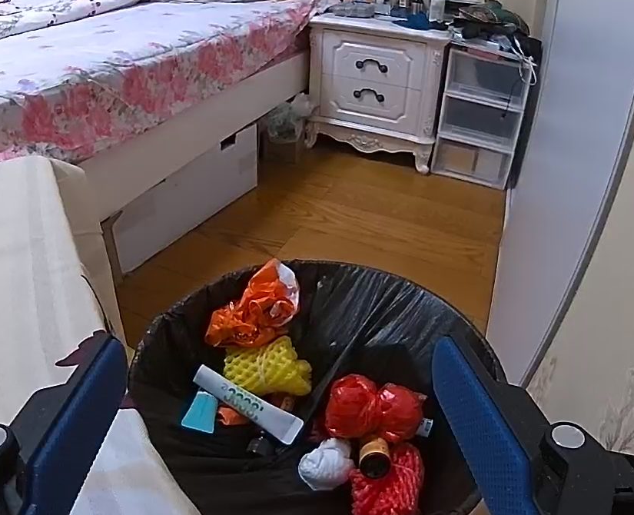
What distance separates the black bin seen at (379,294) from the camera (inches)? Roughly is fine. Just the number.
16
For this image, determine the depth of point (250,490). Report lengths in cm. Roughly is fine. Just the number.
30
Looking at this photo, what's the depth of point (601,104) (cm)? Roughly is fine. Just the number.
47
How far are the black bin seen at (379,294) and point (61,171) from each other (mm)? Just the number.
361
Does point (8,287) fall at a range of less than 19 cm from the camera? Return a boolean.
False
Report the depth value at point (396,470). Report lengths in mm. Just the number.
338
